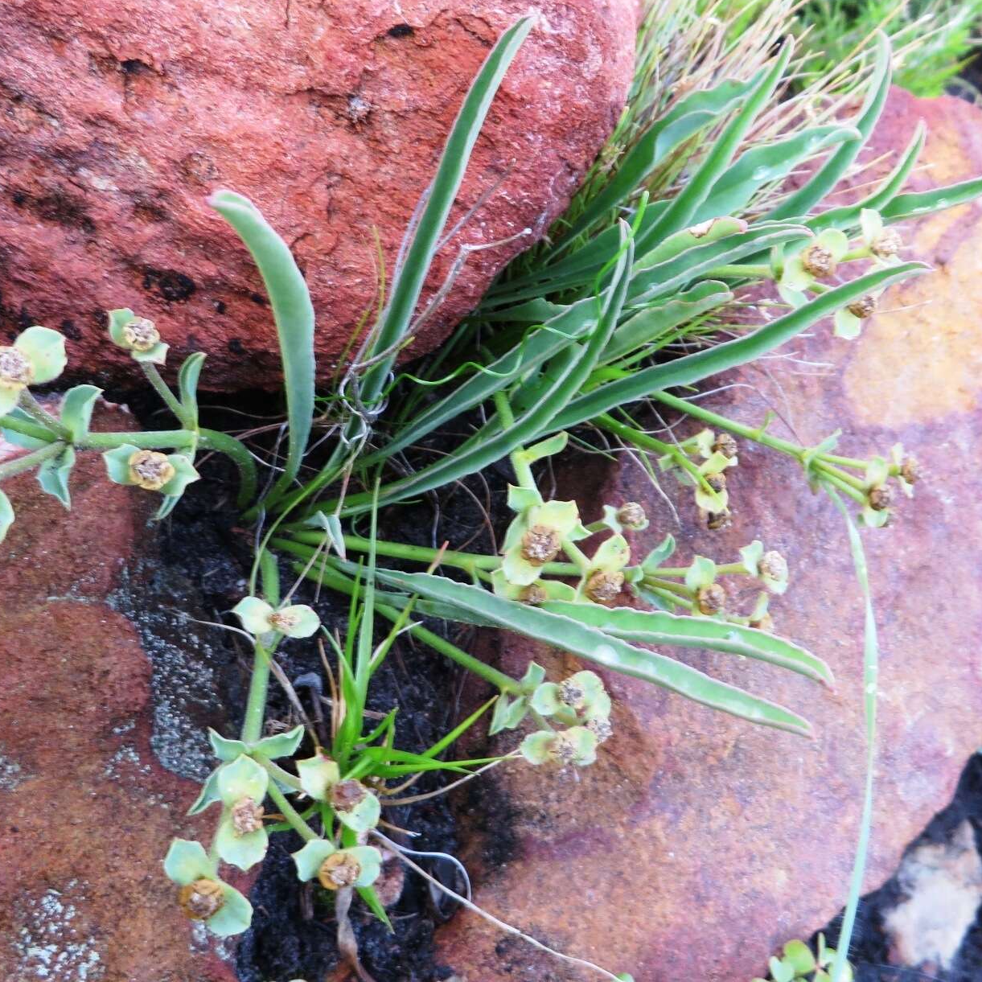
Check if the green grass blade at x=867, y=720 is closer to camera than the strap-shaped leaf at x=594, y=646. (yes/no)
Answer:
No.
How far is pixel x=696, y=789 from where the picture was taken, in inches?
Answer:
About 11.8 inches.
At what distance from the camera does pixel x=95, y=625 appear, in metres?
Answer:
About 0.266 metres.
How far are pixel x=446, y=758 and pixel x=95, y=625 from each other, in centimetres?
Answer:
About 8.9 centimetres.
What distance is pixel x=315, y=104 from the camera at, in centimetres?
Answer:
About 26.8 centimetres.
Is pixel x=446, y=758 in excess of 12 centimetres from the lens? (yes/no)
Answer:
Yes.
